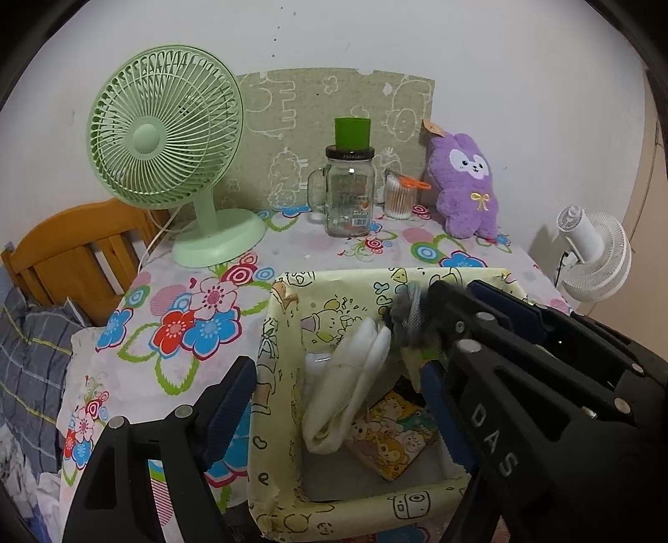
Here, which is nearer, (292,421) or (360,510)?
(360,510)

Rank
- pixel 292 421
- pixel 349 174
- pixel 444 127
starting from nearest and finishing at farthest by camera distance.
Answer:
pixel 292 421 < pixel 349 174 < pixel 444 127

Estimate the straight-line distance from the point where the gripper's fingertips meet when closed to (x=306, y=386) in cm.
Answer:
9.0

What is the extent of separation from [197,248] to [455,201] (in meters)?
0.43

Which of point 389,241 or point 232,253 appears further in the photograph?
point 389,241

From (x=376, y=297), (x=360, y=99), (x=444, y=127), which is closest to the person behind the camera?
(x=376, y=297)

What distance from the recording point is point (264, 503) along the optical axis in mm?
72

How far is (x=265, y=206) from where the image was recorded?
493 millimetres

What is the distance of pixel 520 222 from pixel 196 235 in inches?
31.24

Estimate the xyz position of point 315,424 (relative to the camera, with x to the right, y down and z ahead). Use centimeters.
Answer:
(-1.4, 8.2, 14.4)

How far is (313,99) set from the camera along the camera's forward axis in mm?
364

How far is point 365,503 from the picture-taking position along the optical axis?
0.08 m

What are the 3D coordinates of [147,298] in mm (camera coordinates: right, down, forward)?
(-271, 10, 295)

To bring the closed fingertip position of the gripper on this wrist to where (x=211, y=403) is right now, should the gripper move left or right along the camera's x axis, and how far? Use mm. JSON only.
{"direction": "left", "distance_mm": 43}

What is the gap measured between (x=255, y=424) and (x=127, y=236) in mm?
614

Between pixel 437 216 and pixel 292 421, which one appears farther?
pixel 437 216

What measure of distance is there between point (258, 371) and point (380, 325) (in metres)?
0.11

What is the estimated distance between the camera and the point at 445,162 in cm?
39.1

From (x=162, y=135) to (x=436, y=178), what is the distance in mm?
432

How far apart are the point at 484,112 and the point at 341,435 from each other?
0.62m

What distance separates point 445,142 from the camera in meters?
0.39

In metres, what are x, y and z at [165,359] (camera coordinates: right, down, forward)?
(-0.187, 0.073, 0.228)

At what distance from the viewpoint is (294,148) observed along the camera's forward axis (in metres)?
0.42

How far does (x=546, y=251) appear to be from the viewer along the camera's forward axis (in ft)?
2.17

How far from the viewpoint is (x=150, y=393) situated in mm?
195

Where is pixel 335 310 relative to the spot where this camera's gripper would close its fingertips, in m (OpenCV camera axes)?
(-0.001, -0.021, 0.063)

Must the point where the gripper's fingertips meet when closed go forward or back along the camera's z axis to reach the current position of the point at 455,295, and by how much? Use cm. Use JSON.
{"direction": "back", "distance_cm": 2.1}
